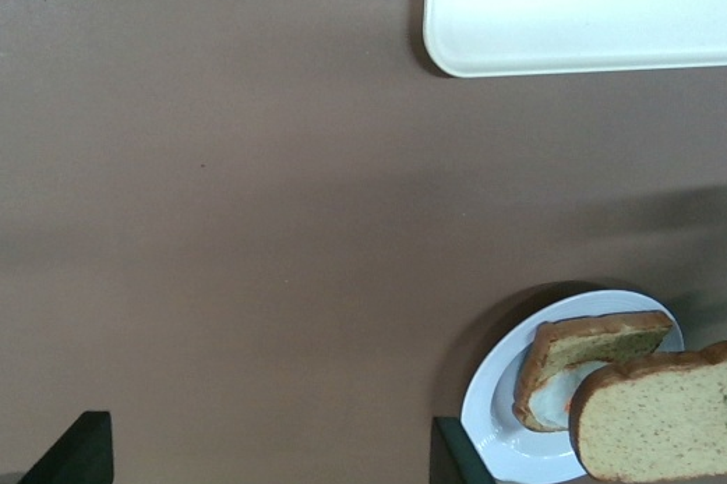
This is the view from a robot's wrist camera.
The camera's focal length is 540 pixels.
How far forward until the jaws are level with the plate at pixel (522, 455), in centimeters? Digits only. 34.2
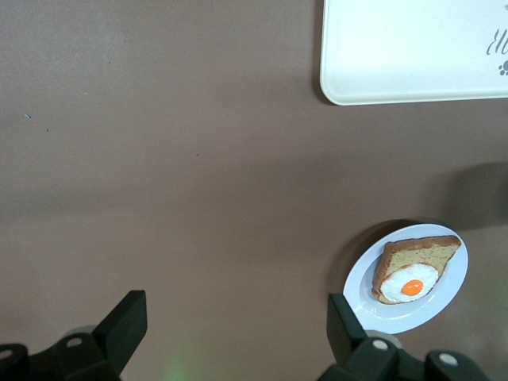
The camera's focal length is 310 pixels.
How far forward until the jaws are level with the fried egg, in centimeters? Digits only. 31.0
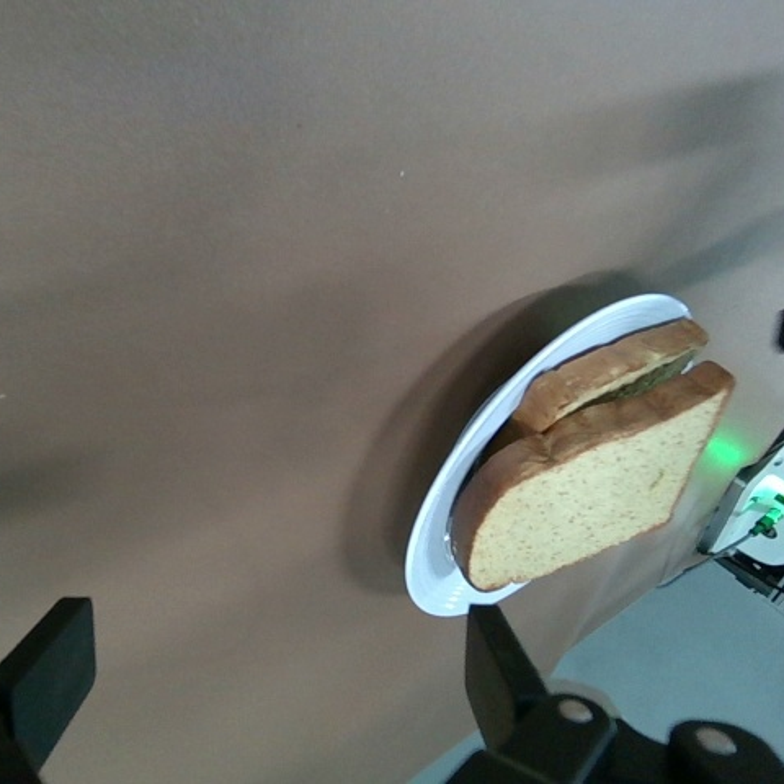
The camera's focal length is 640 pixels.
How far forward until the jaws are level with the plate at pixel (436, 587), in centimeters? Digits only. 18.5
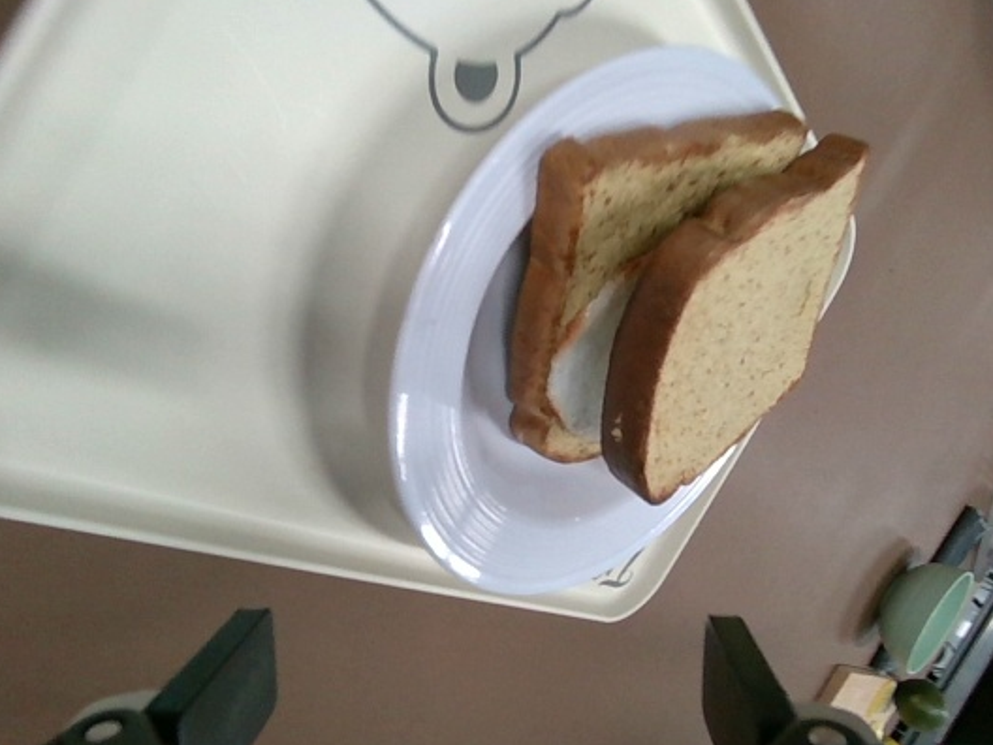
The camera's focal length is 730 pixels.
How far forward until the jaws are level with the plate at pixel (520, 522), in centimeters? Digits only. 15.6
